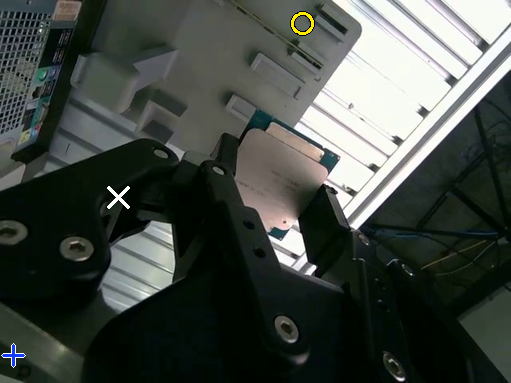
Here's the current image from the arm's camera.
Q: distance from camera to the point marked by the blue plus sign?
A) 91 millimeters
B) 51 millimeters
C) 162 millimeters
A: B)
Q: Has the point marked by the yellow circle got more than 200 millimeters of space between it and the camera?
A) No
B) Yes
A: B)
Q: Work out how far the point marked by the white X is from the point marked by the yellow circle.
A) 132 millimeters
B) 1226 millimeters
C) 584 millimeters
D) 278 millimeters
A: D)
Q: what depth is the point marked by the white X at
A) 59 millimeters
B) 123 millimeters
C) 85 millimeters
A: C)
